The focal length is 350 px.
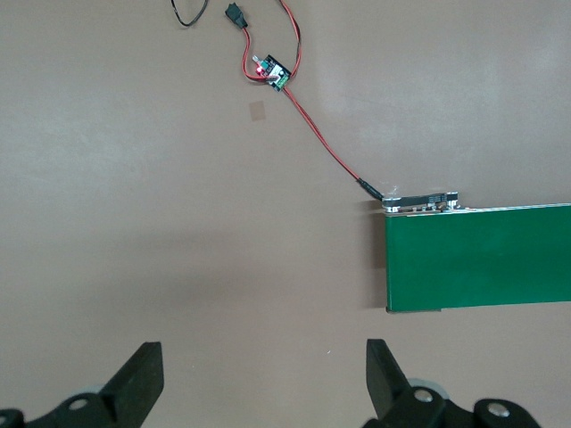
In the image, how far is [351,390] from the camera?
632mm

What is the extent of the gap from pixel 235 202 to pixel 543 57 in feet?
1.77

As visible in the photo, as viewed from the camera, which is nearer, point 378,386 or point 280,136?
point 378,386

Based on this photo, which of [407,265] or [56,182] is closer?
[407,265]

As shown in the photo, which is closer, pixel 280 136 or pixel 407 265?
pixel 407 265

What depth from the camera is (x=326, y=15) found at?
537 millimetres

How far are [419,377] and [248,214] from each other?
1.400ft

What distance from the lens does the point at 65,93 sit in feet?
1.87

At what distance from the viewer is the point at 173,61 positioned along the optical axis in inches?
21.91

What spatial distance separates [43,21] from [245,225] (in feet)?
1.51

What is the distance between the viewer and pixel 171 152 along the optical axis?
57.9 centimetres

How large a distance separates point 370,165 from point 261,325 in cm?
33.7

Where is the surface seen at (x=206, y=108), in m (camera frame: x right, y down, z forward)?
(-0.134, -0.180, 0.566)

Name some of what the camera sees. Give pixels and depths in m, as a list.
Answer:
- long dark-green conveyor belt (482, 259): 0.514 m
- small board (275, 73): 0.545 m

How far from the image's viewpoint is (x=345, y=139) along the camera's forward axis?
0.56 m

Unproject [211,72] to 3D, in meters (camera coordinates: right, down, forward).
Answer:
(-0.124, -0.235, 0.557)

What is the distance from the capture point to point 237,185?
22.95 inches

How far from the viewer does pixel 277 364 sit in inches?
24.78
